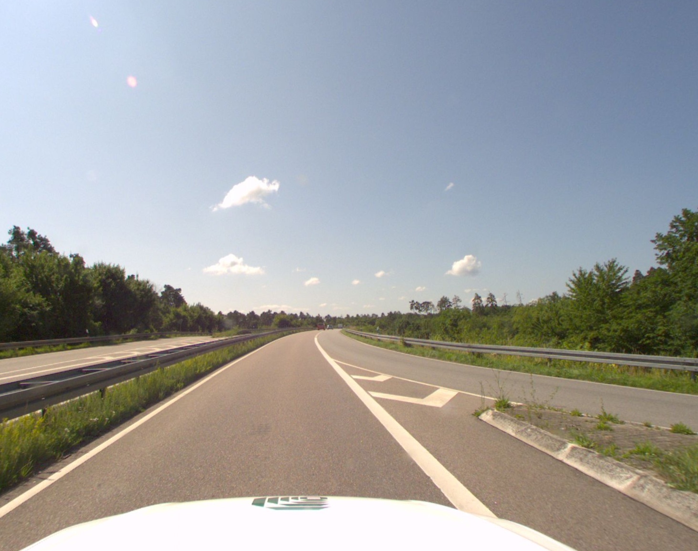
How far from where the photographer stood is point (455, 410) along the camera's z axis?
7960mm

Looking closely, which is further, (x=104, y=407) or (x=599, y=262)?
(x=599, y=262)

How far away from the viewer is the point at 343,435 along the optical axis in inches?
238

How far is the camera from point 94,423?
239 inches

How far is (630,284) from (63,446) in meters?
40.5

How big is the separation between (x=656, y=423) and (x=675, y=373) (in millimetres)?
7428

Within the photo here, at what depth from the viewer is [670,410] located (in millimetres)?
8838

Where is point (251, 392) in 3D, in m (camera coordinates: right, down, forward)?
(-2.23, 2.56, 9.84)

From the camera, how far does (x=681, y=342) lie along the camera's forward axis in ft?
91.2

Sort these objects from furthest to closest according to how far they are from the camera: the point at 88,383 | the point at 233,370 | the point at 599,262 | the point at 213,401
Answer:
the point at 599,262 > the point at 233,370 > the point at 213,401 > the point at 88,383

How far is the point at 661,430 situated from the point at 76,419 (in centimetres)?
794

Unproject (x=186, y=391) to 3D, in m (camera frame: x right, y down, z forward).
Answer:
(-3.72, 2.58, 9.81)

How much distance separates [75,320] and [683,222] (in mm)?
44899

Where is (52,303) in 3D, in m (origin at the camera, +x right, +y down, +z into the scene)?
(-23.69, 2.15, 33.66)

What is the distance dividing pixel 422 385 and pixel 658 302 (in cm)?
2550

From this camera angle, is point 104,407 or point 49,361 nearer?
point 104,407

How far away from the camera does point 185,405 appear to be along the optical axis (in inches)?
320

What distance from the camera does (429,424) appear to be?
22.4 ft

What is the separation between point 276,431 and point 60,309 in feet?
120

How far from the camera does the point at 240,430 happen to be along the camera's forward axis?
619 centimetres

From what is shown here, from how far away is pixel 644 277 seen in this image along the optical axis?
34959mm

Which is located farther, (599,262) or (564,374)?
(599,262)

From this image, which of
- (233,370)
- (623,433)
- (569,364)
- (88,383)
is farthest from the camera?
(569,364)
